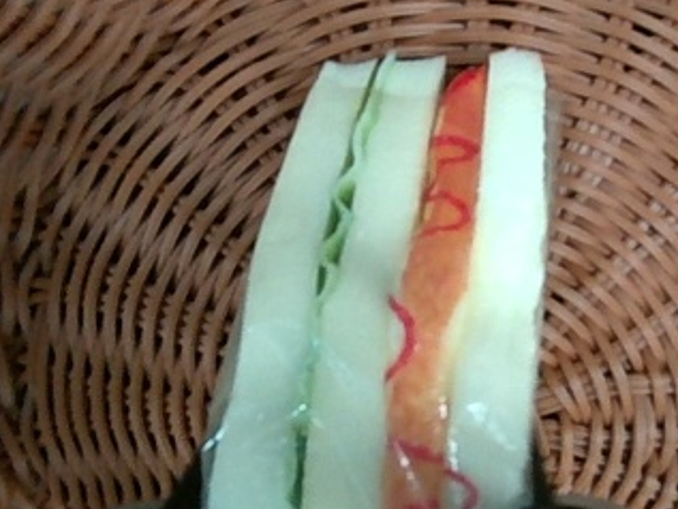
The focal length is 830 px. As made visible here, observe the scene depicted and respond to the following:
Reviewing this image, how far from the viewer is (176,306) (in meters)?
0.204

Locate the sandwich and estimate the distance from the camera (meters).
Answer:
(396, 317), 0.141 meters

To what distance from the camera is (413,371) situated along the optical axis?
13.7cm

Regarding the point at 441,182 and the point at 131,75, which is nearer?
the point at 441,182

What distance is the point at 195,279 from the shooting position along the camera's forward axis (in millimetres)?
203

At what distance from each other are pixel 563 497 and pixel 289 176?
0.077 metres

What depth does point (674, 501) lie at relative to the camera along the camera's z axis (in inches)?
7.82

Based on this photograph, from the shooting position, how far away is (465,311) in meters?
0.140

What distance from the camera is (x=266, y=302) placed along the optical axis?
149mm

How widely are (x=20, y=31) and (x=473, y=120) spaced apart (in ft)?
0.294

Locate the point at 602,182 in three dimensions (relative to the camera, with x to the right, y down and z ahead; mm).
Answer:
(61, -17, 185)

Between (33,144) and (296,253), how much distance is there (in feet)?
0.242

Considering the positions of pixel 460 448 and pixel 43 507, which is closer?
pixel 460 448

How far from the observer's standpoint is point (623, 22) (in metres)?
0.174

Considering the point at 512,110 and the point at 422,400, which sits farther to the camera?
the point at 512,110

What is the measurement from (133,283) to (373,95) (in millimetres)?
77

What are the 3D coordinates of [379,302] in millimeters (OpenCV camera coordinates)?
(7, 8, 143)

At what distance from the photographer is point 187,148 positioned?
0.195 m
